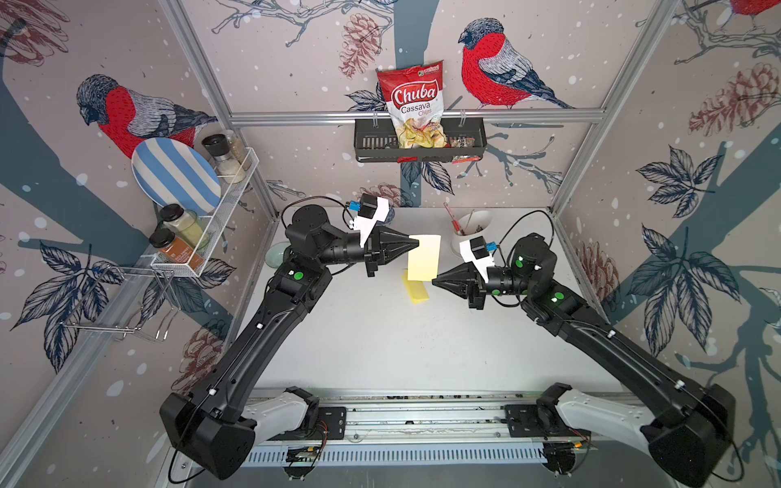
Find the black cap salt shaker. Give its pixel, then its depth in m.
(232, 173), 0.847 m
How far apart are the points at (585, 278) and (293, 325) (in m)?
1.041
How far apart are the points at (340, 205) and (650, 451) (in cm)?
59.8
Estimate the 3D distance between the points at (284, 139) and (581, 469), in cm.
125.8
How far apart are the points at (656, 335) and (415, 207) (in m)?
0.881
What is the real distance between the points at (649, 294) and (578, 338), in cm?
51.1
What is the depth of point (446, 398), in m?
0.810
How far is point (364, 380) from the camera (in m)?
0.846
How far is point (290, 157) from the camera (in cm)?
109.6
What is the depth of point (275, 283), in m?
0.495
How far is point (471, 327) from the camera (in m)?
0.929
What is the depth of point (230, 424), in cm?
38.5
